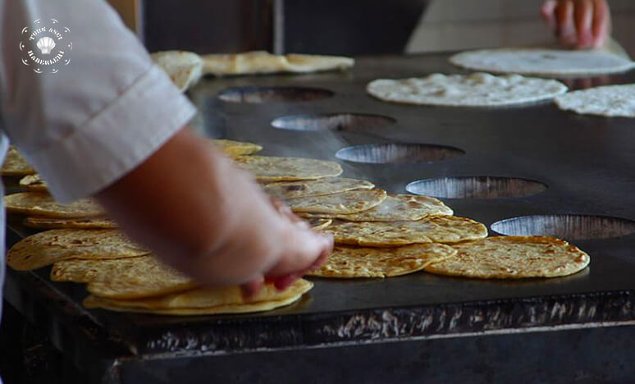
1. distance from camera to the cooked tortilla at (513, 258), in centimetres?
about 132.9 cm
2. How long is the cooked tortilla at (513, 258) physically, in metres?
about 0.137 m
